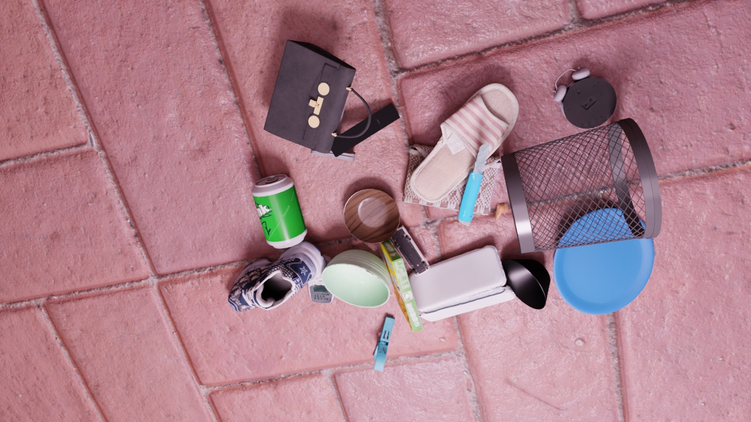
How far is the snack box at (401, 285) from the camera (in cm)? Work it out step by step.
Opposite edges: (387, 240), (417, 331)
Real size ≈ 20.2 cm
Apparent size = √((417 - 387)² + (331 - 240)²) = 96 px
Focal length ≈ 540 px
Distance from the camera = focal length × real size / apparent size = 540 × 20.2 / 96 = 113.6 cm
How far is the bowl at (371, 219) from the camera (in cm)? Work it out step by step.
Opposite edges: (343, 215), (400, 215)
Real size ≈ 11.8 cm
Apparent size = 400 - 343 = 57 px
Distance from the camera = focal length × real size / apparent size = 540 × 11.8 / 57 = 111.8 cm
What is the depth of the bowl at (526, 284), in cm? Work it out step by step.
Opposite edges: (532, 259), (532, 308)
Real size ≈ 10.2 cm
Apparent size = 308 - 259 = 49 px
Distance from the camera = focal length × real size / apparent size = 540 × 10.2 / 49 = 112.4 cm
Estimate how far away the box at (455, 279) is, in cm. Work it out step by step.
Opposite edges: (414, 300), (504, 271)
Real size ≈ 20.4 cm
Apparent size = √((504 - 414)² + (300 - 271)²) = 95 px
Distance from the camera = focal length × real size / apparent size = 540 × 20.4 / 95 = 116.0 cm
